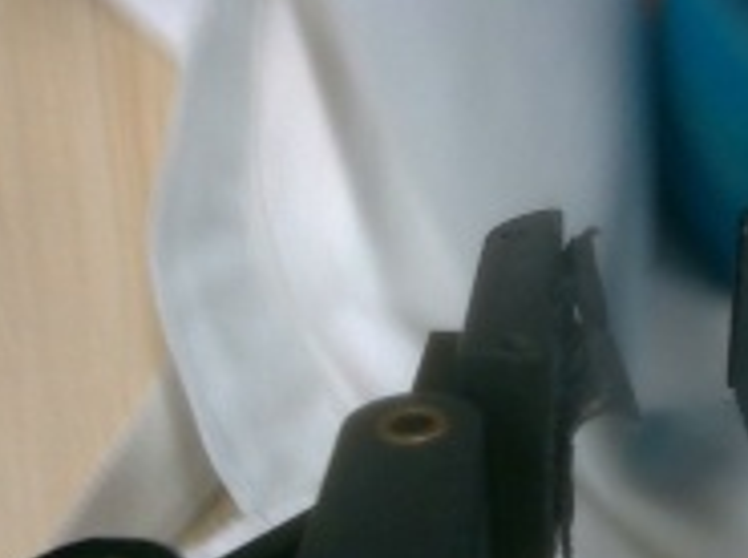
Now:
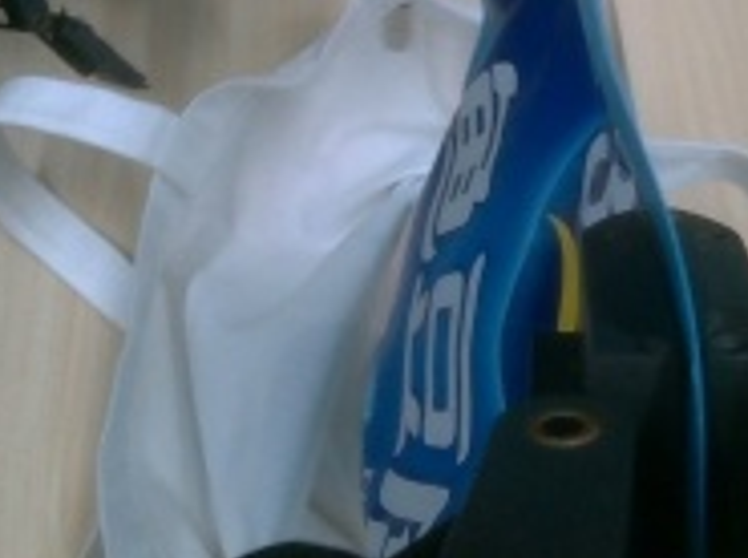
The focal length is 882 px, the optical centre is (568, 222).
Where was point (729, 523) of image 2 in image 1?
on the gripper
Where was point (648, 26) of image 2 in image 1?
out of view
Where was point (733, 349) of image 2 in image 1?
on the gripper
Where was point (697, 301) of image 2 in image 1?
on the gripper
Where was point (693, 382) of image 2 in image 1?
on the gripper
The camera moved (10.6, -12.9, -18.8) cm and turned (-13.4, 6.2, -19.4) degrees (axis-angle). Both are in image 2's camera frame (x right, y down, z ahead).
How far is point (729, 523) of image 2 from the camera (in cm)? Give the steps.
In image 1: it moves with the camera, so can't triangulate
Estimated depth: about 8.1 cm
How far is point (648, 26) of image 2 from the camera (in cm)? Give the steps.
In image 1: out of view, so can't triangulate
Estimated depth: about 46.2 cm
